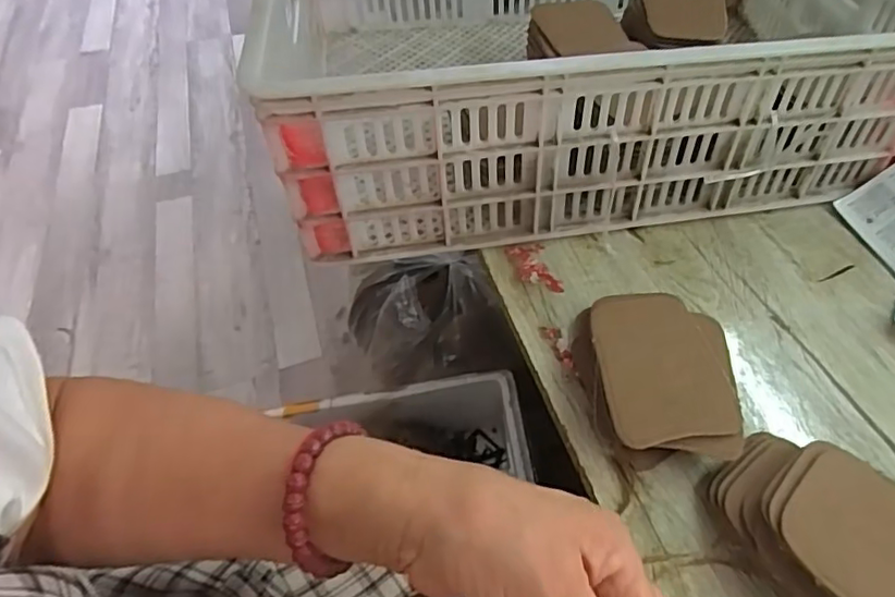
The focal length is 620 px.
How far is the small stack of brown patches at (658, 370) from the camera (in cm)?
45.2
